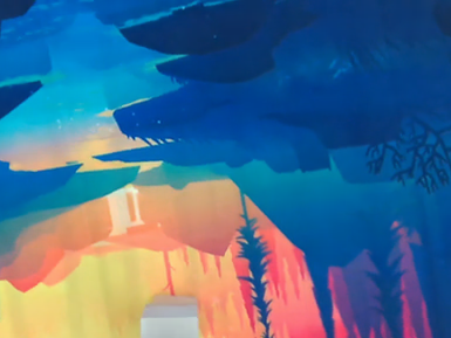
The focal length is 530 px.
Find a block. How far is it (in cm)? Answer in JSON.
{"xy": [170, 322], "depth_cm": 26.9}
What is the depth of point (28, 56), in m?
0.351
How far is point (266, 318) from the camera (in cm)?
35.8
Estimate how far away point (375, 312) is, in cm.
35.7
